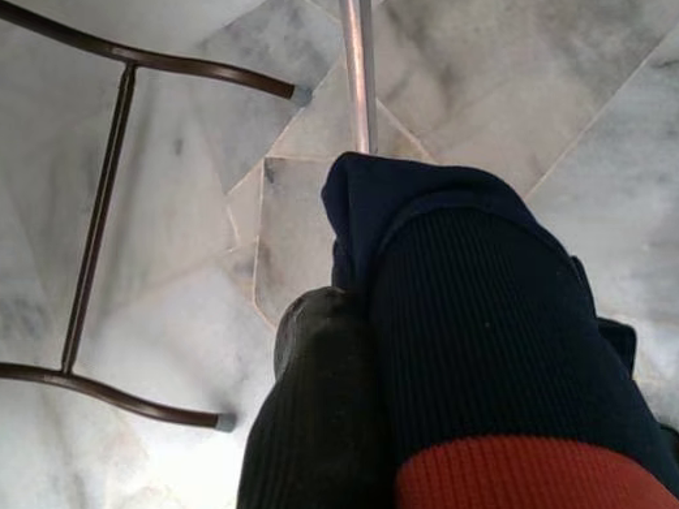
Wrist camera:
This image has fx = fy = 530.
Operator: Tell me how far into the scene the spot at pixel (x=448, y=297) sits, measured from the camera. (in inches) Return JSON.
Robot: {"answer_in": 2.6}
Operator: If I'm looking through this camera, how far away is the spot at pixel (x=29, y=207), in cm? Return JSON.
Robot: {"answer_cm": 80.5}
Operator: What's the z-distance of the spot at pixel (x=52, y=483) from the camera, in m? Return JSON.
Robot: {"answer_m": 0.761}
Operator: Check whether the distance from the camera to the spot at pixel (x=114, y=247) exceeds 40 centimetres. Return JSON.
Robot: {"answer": true}
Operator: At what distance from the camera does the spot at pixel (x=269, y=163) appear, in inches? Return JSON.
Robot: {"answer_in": 26.9}
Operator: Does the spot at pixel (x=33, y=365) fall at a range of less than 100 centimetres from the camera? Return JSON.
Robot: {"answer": true}
